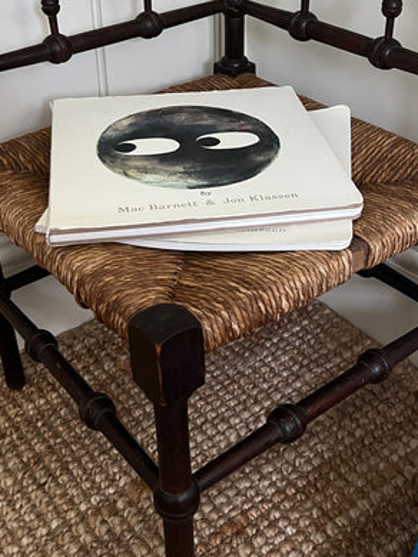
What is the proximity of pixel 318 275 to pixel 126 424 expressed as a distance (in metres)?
0.40

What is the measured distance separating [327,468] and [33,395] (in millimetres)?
354

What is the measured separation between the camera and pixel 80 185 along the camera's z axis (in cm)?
64

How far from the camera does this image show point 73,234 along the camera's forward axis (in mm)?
602

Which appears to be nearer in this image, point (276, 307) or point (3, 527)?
point (276, 307)

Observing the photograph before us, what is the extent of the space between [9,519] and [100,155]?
15.3 inches

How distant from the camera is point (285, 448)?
880 mm

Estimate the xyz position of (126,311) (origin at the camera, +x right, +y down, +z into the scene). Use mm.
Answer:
(-57, 22, 551)

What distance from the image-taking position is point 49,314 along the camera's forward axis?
3.33ft

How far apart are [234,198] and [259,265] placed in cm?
6

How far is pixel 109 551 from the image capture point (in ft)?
2.58

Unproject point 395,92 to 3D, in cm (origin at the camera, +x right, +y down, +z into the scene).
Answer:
(21, -20, 85)

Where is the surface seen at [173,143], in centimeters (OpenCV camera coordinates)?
(-3, -12, 69)

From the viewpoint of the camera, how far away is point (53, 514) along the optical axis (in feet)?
2.70

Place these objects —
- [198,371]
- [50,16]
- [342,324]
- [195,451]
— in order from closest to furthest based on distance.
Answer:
1. [198,371]
2. [50,16]
3. [195,451]
4. [342,324]

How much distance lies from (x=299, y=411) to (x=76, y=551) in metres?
0.27

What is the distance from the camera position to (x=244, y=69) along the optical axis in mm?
911

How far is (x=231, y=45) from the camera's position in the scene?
2.94ft

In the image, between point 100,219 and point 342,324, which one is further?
point 342,324

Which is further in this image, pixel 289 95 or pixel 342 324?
pixel 342 324

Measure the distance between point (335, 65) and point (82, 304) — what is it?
0.47m

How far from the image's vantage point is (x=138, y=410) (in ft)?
3.03

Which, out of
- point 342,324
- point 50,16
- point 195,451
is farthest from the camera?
point 342,324
